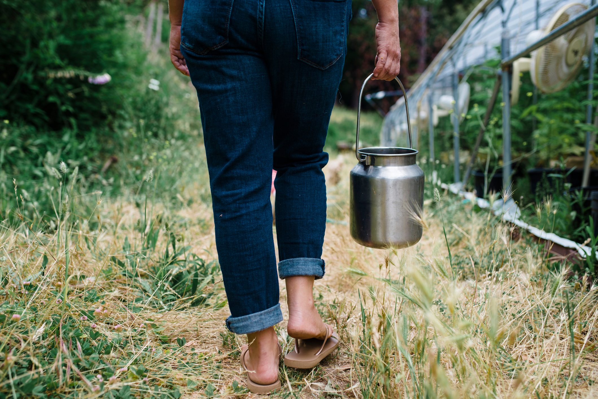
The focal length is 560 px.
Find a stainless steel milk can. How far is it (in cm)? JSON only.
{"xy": [385, 193], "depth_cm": 125.3}
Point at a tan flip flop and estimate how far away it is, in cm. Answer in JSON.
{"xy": [311, 350], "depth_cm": 118.6}
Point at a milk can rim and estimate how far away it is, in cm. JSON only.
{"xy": [378, 154], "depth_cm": 123.3}
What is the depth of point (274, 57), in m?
1.093
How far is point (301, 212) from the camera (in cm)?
118.9
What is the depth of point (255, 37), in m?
1.077
